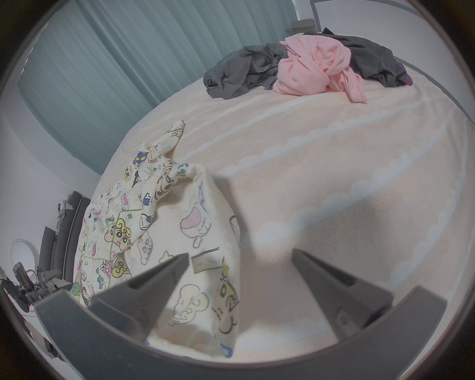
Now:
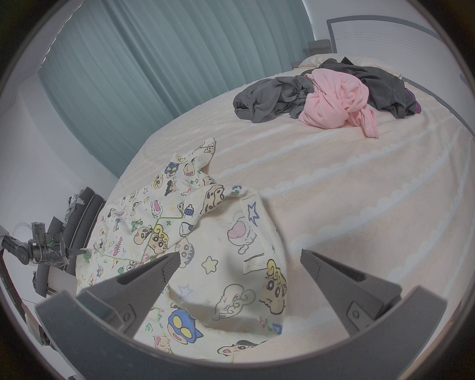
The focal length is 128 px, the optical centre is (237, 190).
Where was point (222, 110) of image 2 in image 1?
[197, 92]
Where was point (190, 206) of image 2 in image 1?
[147, 195]
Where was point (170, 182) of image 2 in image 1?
[137, 172]
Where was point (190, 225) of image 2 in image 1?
[147, 217]
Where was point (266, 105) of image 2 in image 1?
[235, 77]
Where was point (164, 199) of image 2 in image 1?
[130, 191]
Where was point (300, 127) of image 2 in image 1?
[274, 97]
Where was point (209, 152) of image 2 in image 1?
[176, 135]
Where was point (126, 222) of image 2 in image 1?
[102, 220]
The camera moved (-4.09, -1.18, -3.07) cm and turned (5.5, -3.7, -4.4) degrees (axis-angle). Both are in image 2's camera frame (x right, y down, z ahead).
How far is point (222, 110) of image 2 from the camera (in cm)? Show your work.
Same point in image 1: (197, 92)
Lens distortion: too large to triangulate
Depth by eye ≈ 52.3 cm
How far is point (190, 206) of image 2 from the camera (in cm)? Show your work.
Same point in image 1: (147, 195)
Lens distortion: too large to triangulate
Depth by eye ≈ 19.3 cm
